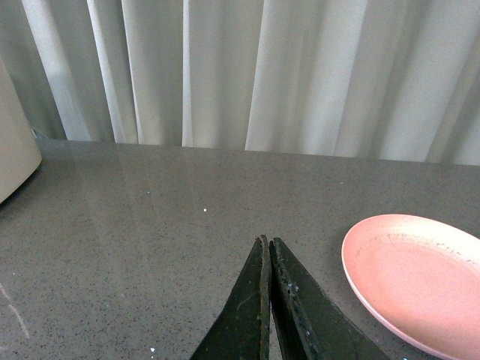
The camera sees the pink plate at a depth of 15.4 inches.
